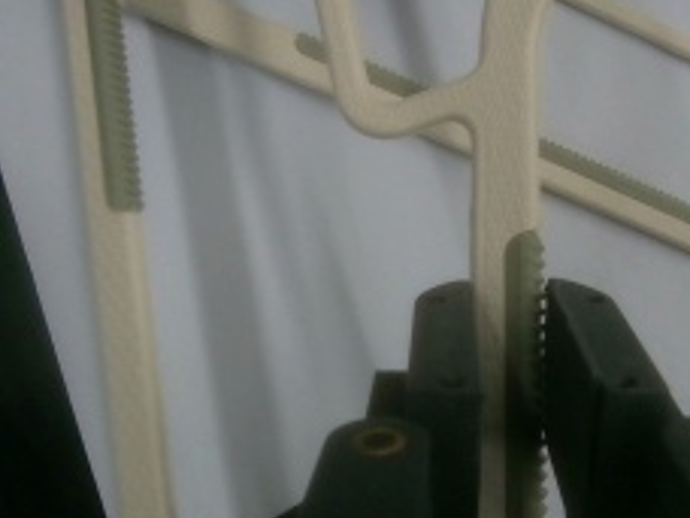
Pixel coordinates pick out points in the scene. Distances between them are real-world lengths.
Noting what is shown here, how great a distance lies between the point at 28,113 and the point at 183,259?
0.050 m

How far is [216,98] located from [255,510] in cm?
10.1

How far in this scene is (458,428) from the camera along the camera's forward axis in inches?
2.77

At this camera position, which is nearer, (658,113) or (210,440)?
(210,440)

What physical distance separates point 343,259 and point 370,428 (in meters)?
0.100

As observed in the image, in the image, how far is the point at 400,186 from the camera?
0.568 feet

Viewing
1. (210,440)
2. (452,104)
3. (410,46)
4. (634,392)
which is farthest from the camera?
(410,46)

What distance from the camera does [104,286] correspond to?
162 mm

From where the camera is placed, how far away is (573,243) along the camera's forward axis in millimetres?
173

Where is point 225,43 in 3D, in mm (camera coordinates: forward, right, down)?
(174, -29, -54)

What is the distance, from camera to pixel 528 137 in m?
0.092

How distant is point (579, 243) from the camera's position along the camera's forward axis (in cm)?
17.3

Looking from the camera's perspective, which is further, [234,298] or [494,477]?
[234,298]

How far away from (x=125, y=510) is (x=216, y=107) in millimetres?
98

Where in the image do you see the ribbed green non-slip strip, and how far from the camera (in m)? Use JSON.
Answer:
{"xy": [528, 325], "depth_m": 0.089}

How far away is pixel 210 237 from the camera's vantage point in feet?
0.550

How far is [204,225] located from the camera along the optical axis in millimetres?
168

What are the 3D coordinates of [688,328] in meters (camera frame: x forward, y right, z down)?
(0.170, 0.095, 0.019)
